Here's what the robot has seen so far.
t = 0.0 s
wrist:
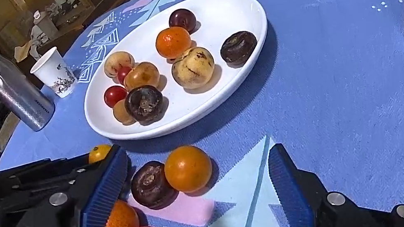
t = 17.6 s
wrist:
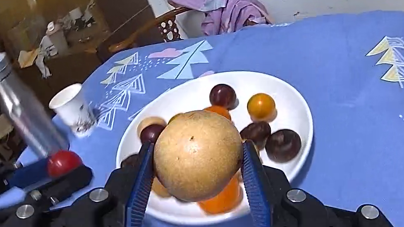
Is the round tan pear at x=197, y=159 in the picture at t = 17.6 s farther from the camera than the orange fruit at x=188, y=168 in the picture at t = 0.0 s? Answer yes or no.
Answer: no
